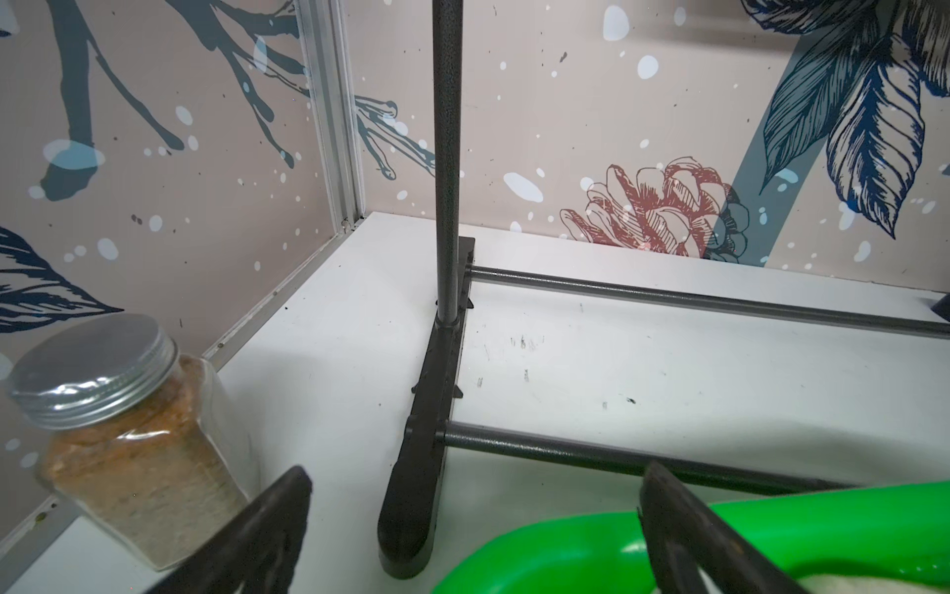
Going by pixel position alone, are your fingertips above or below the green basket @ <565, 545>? above
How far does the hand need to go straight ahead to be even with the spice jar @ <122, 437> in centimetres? about 2.5 centimetres
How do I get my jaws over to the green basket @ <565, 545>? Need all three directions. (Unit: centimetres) right by 2.8 centimetres / down by 2.2 centimetres / back by 0.5 centimetres
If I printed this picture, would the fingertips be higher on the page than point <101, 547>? yes
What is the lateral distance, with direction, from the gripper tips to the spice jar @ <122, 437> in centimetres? left by 13.0 centimetres
